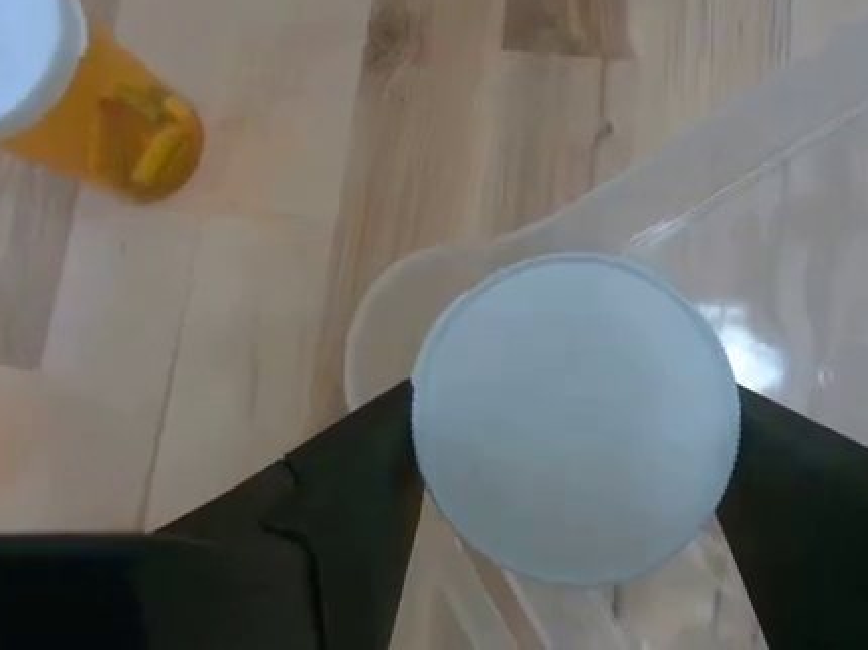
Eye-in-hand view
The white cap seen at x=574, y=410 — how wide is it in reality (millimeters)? approximately 44 millimeters
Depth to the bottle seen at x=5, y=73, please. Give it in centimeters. approximately 14.4 centimeters
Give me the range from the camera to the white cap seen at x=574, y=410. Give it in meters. approximately 0.088 meters
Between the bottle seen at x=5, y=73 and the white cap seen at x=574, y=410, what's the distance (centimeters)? approximately 14.7 centimeters
